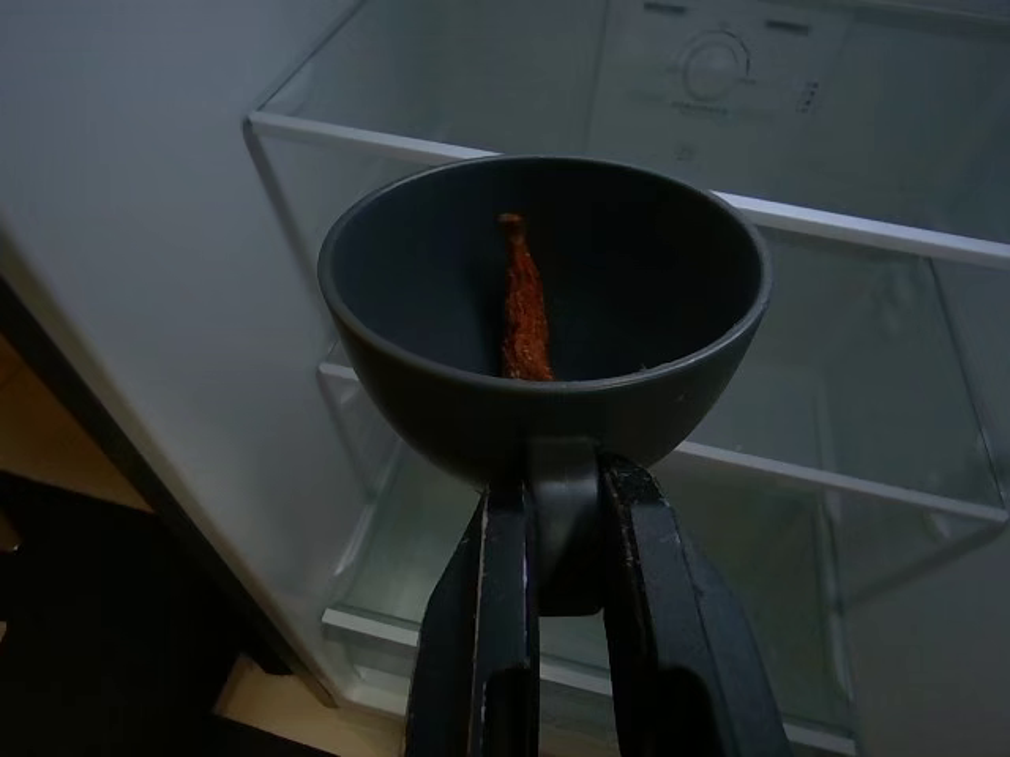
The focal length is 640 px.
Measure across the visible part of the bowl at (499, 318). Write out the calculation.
Actual size ≈ 7.9 cm
Edge pixels: (341, 336), (771, 289)
Size in pixels = sqrt((771 - 341)^2 + (336 - 289)^2) = 433 px
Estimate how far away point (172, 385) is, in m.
0.324
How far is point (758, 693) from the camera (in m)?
0.065
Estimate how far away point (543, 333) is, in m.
0.168
